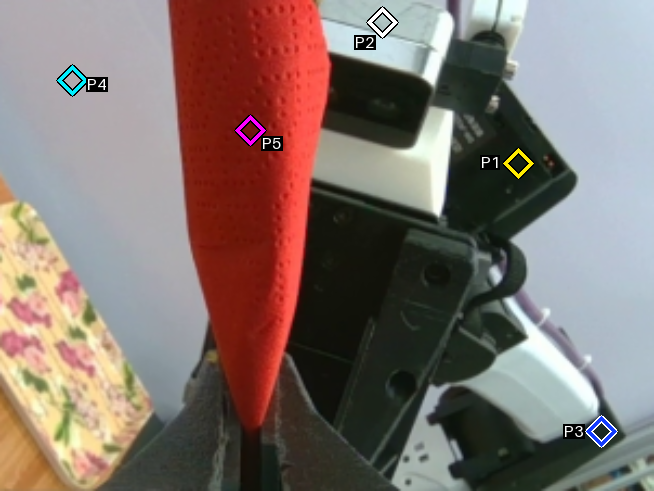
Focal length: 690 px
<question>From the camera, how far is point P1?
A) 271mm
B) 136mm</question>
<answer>A</answer>
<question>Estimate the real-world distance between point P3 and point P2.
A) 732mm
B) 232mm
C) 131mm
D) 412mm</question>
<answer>D</answer>
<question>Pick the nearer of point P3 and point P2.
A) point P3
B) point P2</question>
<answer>B</answer>
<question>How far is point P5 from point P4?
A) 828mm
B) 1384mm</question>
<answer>A</answer>
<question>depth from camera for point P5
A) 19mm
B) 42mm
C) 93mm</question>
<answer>C</answer>
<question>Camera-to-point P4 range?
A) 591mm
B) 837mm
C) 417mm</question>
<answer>B</answer>
